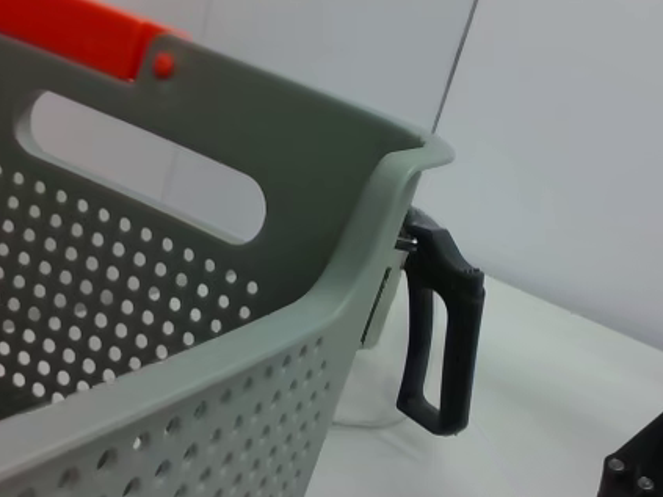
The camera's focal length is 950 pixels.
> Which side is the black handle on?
right
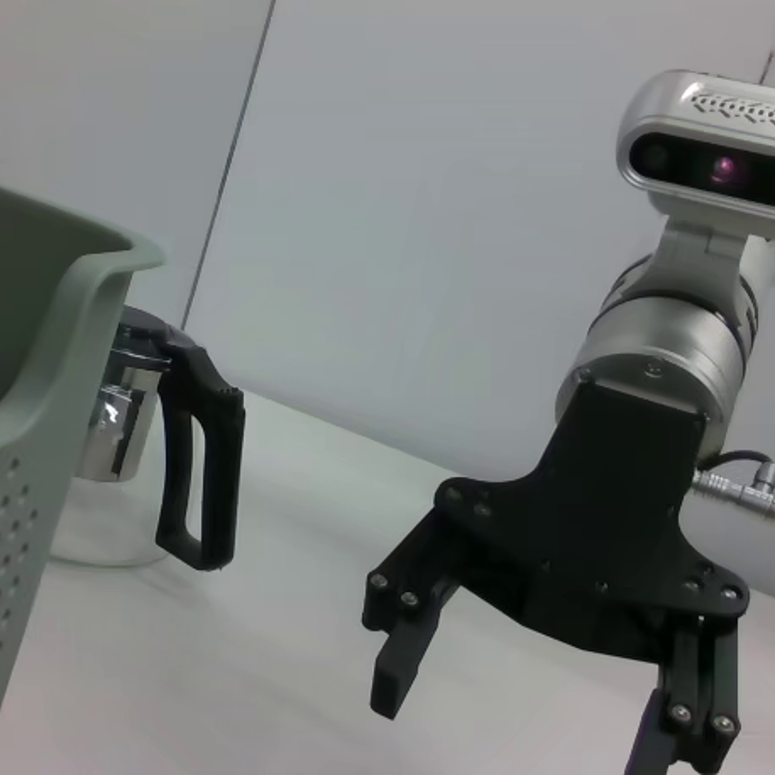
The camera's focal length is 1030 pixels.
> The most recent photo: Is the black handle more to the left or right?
left
